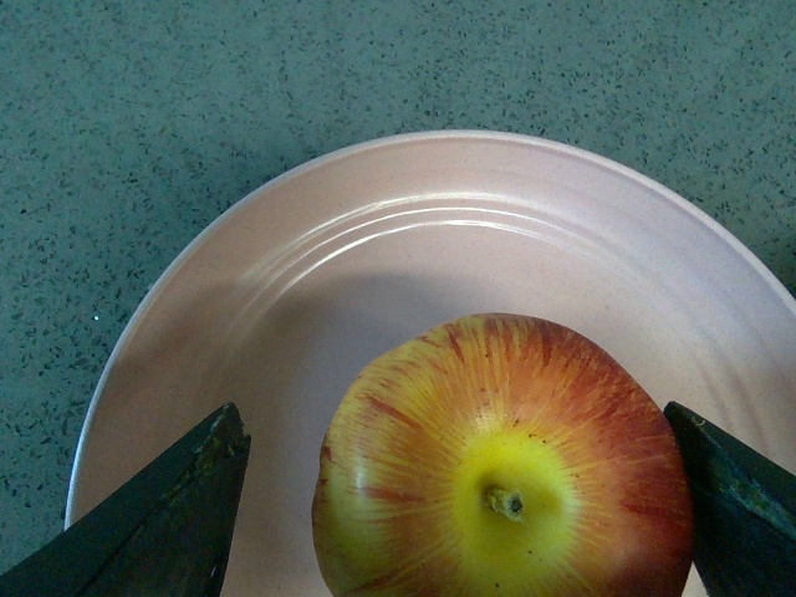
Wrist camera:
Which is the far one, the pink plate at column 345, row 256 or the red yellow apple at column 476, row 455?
The pink plate.
